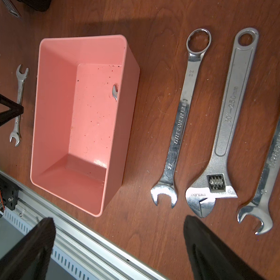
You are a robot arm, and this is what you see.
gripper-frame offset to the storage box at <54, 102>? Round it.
13 centimetres left, 2 centimetres up and 22 centimetres forward from the fingertips.
